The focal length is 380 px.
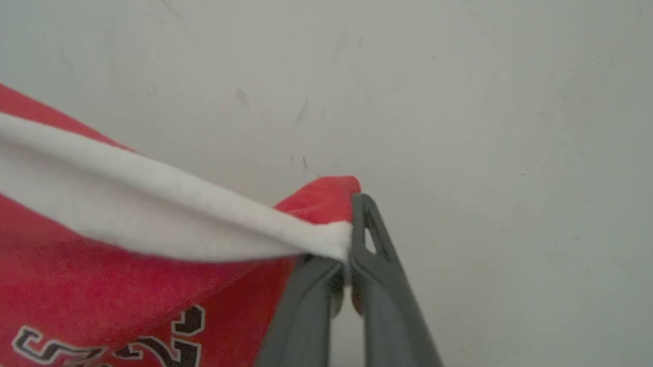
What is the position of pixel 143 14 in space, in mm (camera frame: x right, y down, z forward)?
(-180, -168, 384)

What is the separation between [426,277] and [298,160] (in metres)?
0.19

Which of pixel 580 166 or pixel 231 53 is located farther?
pixel 231 53

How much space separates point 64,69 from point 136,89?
95mm

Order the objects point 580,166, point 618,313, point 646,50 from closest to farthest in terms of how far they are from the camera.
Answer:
point 646,50
point 580,166
point 618,313

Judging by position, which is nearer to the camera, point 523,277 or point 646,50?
point 646,50

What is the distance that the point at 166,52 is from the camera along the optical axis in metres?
0.39

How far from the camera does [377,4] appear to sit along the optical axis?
317 mm

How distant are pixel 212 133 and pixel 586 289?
42.7 cm

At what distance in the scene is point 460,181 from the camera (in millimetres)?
360

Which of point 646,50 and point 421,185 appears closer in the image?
point 646,50

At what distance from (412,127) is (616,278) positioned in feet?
0.84

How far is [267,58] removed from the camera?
36.5cm

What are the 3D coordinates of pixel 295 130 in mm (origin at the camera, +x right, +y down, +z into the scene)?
(-32, -54, 390)

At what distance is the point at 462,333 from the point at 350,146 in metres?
0.26

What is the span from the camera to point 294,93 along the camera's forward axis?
1.221ft

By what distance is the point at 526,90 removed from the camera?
0.31m

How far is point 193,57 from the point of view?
38.8cm

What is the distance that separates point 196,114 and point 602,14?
0.38 meters

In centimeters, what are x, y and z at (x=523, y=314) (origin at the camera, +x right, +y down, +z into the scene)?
(21.7, 14.5, 39.8)

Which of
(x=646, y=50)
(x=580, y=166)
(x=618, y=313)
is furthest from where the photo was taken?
(x=618, y=313)

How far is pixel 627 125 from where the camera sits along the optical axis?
0.977 feet

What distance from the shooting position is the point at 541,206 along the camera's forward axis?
1.136 ft
